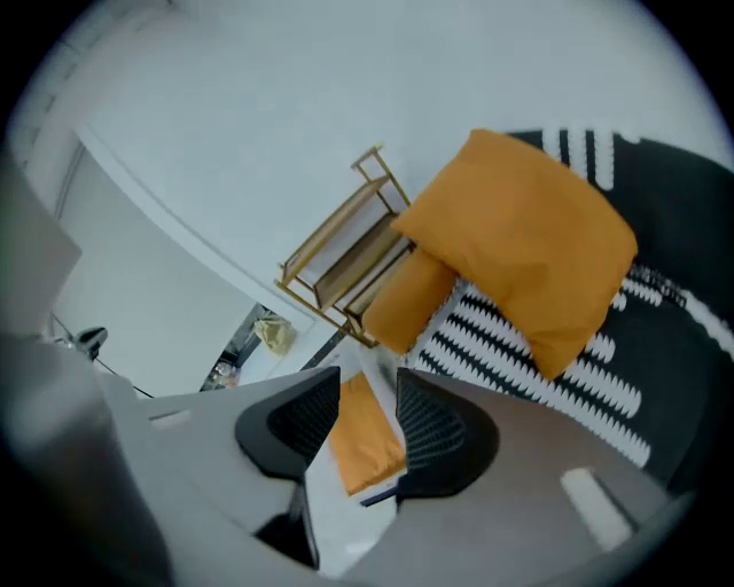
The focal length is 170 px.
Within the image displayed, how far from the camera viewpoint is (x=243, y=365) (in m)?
1.291

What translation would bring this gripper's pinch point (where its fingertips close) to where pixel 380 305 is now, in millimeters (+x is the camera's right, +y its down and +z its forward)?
(43, -12, 344)

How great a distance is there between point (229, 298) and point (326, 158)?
1063 millimetres

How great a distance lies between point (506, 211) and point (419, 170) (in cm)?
63.8

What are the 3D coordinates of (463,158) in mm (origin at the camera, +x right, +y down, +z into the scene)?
(247, -332, 345)

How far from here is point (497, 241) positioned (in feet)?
0.919

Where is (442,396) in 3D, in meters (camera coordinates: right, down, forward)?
(0.032, 0.045, 0.063)

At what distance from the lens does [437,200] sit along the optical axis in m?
0.369

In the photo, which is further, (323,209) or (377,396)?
(323,209)

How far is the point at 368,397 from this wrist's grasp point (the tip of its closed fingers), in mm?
740

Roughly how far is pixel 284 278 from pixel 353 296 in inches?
22.34

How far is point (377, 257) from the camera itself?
0.796m

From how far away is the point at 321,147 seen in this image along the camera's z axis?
742 mm

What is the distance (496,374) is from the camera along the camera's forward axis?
0.314m

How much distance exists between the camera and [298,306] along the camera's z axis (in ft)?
3.432

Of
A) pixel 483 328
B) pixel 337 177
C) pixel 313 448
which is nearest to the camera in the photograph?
pixel 313 448

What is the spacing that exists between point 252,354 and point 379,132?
5.895ft

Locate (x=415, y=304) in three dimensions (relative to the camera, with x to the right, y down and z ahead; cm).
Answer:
(12.9, 3.8, 44.4)

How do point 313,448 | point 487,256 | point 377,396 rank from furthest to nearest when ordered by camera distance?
point 377,396 → point 487,256 → point 313,448

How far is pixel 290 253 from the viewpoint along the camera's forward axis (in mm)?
909

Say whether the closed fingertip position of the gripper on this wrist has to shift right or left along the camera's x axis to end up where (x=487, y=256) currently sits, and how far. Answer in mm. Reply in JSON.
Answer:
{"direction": "right", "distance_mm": 242}

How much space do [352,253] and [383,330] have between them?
24.83 inches

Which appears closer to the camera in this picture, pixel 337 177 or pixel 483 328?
pixel 483 328

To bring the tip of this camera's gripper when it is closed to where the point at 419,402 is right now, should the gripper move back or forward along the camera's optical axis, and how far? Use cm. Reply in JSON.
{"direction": "back", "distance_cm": 3.1}

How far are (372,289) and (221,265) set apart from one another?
3.037ft

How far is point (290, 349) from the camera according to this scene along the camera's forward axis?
1.050m

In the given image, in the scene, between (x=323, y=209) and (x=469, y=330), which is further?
(x=323, y=209)
